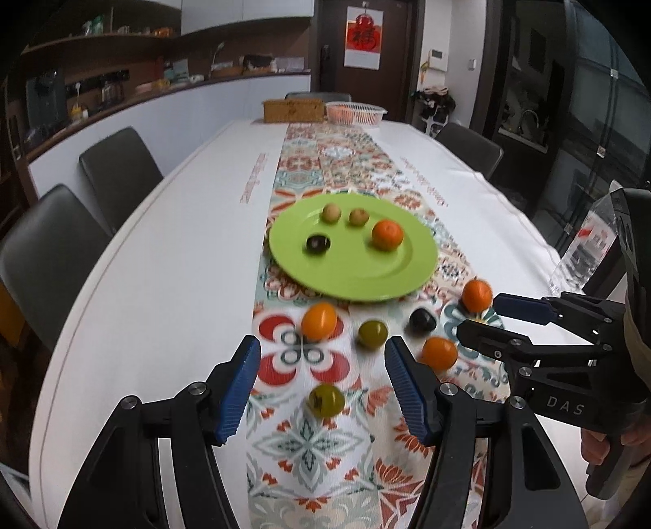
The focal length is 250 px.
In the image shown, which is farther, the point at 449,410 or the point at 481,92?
the point at 481,92

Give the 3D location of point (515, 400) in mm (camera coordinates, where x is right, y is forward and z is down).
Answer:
(66, 59, 43)

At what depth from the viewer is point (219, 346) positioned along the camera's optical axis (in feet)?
0.72

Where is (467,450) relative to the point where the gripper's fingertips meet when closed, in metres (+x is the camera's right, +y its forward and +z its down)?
(0.039, -0.084, 0.012)

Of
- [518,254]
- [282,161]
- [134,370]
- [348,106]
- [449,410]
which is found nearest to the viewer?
[449,410]

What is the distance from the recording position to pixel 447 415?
63 mm

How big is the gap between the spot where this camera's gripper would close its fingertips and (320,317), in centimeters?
8.8

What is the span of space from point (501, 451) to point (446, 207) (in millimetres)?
463

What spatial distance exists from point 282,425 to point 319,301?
0.13 m

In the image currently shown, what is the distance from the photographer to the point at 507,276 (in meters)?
0.30

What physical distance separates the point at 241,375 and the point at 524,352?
5.27 inches

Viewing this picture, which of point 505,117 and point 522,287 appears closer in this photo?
point 522,287

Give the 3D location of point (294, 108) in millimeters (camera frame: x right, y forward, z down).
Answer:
(-115, 846, -683)

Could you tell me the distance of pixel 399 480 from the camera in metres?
0.14

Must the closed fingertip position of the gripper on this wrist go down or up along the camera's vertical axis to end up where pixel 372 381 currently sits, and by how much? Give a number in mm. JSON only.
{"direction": "down", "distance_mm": 58}

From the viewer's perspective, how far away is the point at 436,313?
256mm

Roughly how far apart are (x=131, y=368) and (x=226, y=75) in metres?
2.12

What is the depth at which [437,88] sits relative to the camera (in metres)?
1.54

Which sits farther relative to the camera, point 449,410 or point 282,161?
point 282,161

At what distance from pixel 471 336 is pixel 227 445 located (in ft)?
0.65

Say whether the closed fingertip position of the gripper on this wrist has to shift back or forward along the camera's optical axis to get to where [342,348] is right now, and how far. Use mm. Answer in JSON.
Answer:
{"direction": "forward", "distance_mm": 96}

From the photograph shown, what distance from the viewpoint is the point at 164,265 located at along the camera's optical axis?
0.29 metres

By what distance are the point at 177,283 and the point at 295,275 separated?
152 mm

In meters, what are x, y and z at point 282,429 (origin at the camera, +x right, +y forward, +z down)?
(-0.032, 0.171, 0.121)

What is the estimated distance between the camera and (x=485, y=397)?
0.18 metres

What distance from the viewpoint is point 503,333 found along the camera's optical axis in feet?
0.38

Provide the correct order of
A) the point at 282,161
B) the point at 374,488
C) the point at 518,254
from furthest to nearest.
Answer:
the point at 282,161 > the point at 518,254 > the point at 374,488
